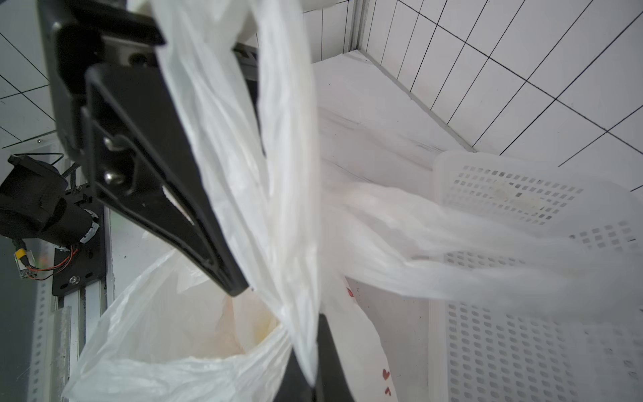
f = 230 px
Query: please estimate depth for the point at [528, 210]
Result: 36.8 centimeters
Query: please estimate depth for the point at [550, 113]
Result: 37.6 centimeters
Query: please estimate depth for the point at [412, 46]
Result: 56.1 centimeters
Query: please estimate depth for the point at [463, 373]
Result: 30.1 centimeters
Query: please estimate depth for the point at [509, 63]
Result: 40.2 centimeters
